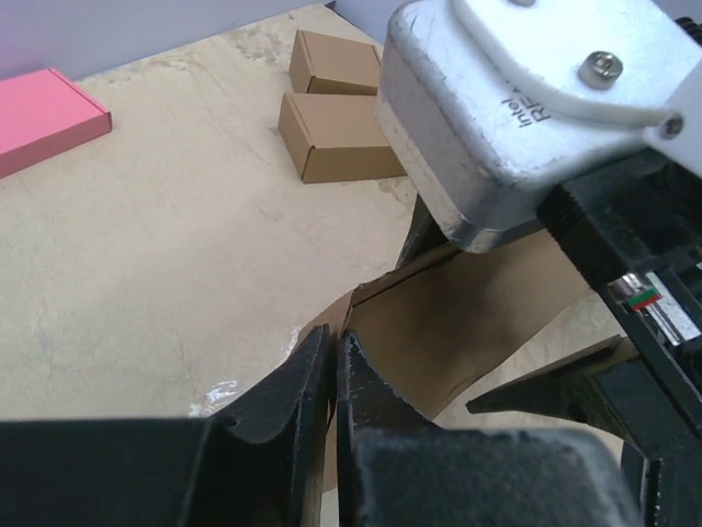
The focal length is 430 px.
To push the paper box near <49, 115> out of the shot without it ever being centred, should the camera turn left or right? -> right
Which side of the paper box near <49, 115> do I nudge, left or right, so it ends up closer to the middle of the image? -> left
